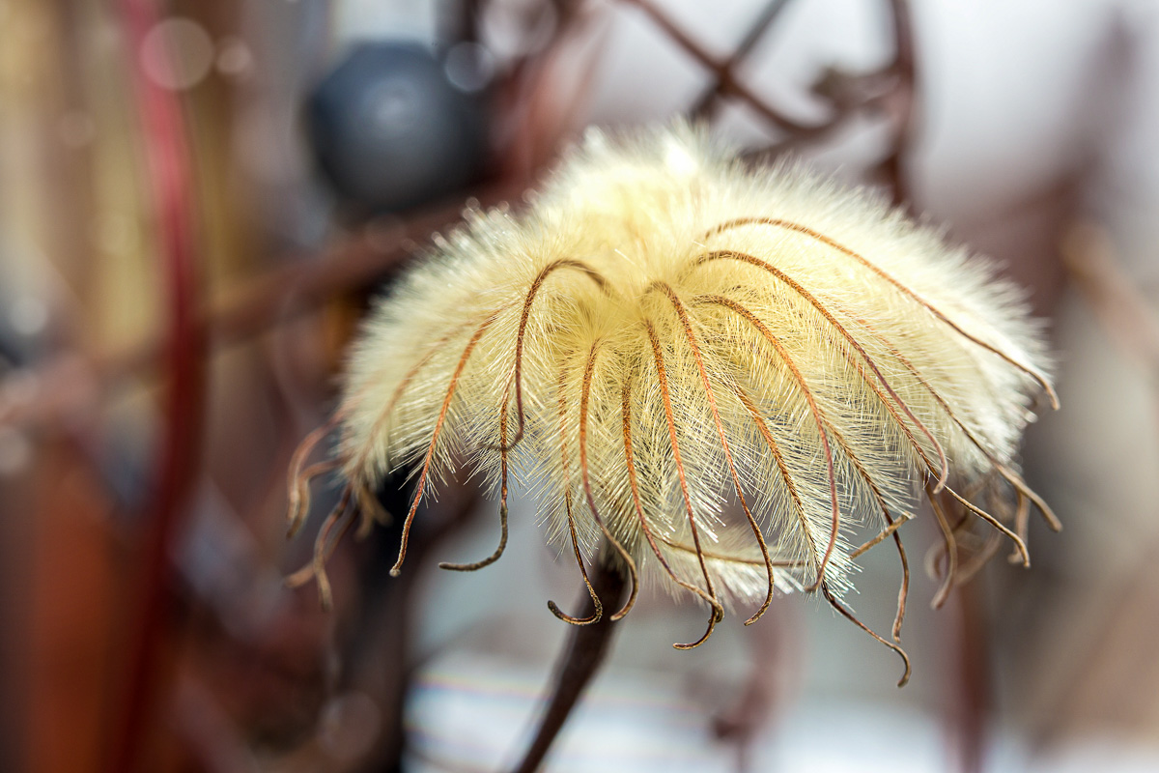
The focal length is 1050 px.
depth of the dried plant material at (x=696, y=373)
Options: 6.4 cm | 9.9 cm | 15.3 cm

6.4 cm

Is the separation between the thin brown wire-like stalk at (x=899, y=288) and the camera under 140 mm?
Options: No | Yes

Yes

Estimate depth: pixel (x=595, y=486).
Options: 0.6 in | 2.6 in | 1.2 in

2.6 in

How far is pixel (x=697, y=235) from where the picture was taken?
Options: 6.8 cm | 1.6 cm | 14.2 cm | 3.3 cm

6.8 cm

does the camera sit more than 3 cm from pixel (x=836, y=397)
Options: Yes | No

Yes

